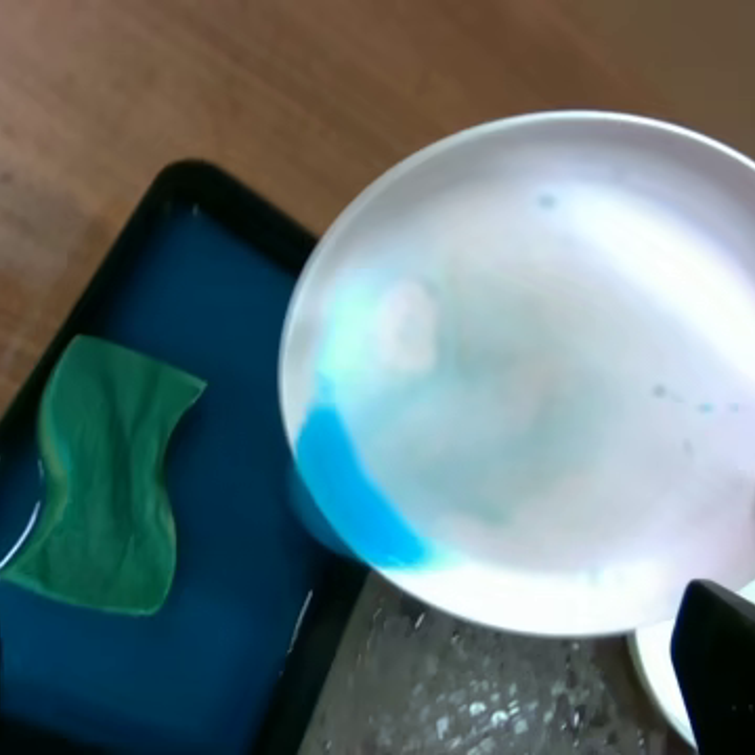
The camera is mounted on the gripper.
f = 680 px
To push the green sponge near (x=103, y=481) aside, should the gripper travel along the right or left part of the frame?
Left.

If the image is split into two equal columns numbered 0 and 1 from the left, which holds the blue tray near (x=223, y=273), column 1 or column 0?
Column 0.

